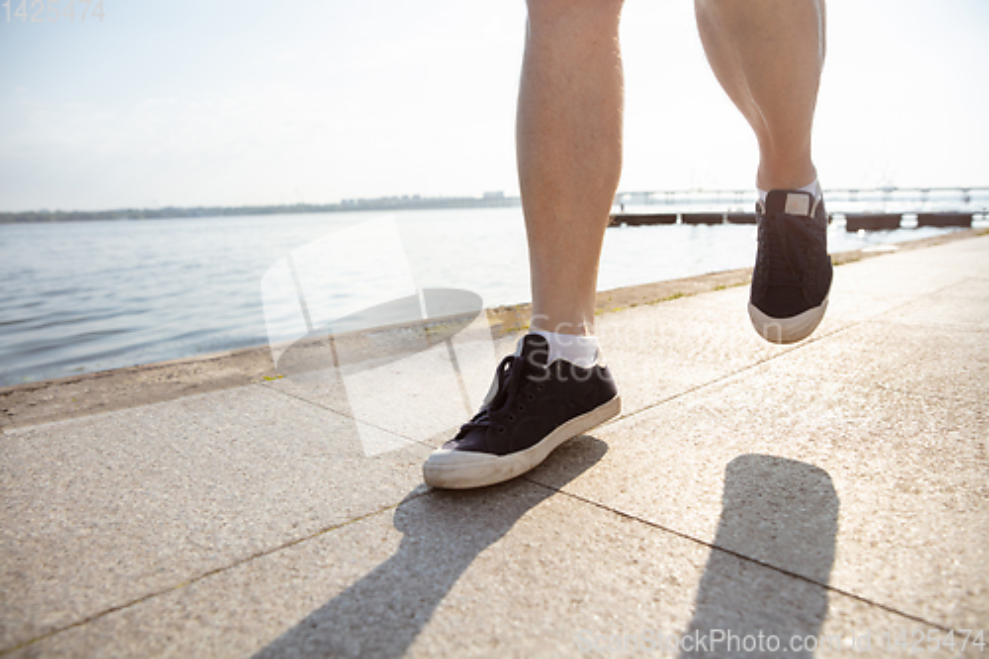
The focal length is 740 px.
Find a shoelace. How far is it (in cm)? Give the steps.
Position in the image: (505, 392)
Edges: (459, 438), (529, 361)
Span in the image = √((529 − 459)² + (438 − 361)²) = 104 px
Actual span ≈ 11.2 cm
Depth = focal length × actual span / span in the image = 740 × 11.2 / 104 = 79.7 cm
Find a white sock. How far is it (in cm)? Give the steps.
Position in the image: (570, 347)
Edges: (531, 333), (596, 357)
Span in the image = √((596 − 531)² + (357 − 333)²) = 69 px
Actual span ≈ 7.8 cm
Depth = focal length × actual span / span in the image = 740 × 7.8 / 69 = 83.7 cm
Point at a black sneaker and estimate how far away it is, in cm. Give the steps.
Position in the image: (525, 418)
Edges: (428, 483), (606, 367)
Span in the image = √((606 − 428)² + (483 − 367)²) = 212 px
Actual span ≈ 22.6 cm
Depth = focal length × actual span / span in the image = 740 × 22.6 / 212 = 78.9 cm
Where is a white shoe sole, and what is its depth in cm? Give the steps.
Position in the image: (507, 464)
Edges: (428, 483), (620, 410)
Span in the image = √((620 − 428)² + (483 − 410)²) = 205 px
Actual span ≈ 20.0 cm
Depth = focal length × actual span / span in the image = 740 × 20.0 / 205 = 72.2 cm
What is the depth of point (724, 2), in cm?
91.8
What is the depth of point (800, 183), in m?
0.964
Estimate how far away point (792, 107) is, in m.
0.931
